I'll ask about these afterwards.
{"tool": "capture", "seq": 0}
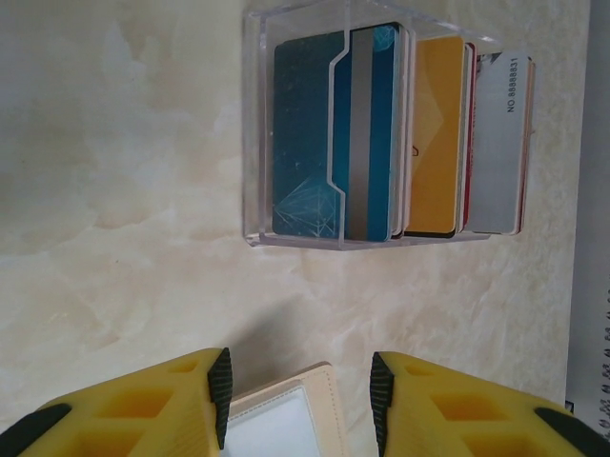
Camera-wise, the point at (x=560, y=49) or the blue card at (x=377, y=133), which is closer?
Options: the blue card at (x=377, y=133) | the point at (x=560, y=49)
the blue card at (x=377, y=133)
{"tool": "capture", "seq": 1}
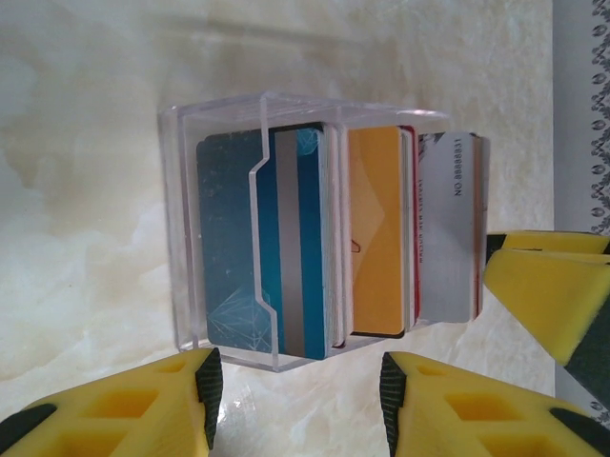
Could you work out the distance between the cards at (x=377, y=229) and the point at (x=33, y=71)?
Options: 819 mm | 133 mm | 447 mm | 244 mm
133 mm
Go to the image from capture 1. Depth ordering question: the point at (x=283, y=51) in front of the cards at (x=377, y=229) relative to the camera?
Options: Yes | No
No
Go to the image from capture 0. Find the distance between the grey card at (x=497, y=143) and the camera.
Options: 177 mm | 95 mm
177 mm
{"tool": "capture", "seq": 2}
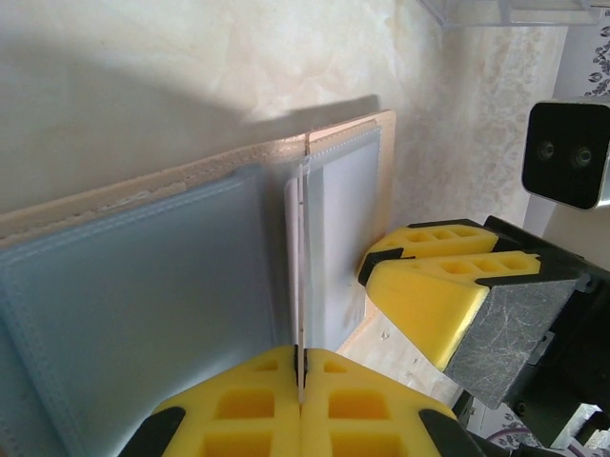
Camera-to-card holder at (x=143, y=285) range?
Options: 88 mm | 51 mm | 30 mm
88 mm
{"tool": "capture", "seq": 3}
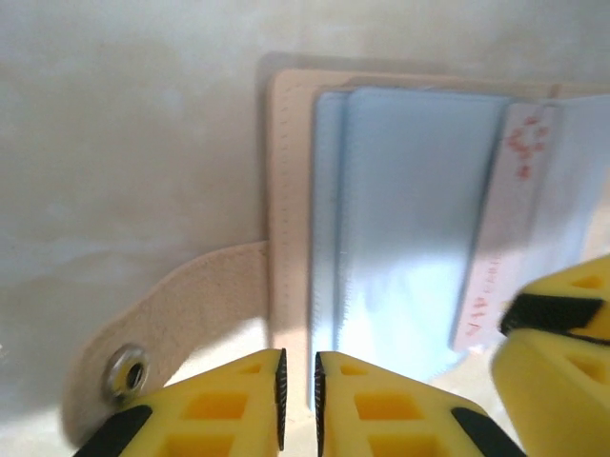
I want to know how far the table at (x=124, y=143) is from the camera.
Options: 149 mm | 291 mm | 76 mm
76 mm
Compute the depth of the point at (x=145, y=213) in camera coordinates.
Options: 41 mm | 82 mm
82 mm
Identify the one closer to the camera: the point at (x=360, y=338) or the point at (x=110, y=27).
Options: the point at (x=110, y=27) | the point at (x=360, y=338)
the point at (x=110, y=27)
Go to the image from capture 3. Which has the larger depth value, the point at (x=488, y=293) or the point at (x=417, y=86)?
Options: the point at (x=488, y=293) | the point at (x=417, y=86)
the point at (x=488, y=293)
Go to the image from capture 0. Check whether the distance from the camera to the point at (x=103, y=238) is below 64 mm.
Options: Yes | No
No
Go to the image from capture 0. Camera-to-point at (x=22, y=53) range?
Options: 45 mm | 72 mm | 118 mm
118 mm
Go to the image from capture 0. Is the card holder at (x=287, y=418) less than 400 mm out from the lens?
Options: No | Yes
Yes
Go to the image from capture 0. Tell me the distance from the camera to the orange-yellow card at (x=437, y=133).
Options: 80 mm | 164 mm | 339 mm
164 mm
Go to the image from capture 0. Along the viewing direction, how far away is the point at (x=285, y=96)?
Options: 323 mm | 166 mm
166 mm
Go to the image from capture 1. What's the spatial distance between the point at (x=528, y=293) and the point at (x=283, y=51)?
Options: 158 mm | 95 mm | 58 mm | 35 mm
158 mm
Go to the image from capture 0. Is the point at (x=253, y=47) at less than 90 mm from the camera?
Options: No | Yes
No
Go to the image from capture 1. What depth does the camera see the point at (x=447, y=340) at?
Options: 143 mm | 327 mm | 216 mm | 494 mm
327 mm
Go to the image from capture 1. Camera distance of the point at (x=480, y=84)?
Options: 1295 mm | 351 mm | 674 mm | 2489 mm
351 mm
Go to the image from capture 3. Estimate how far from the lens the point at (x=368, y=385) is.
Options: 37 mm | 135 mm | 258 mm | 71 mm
71 mm
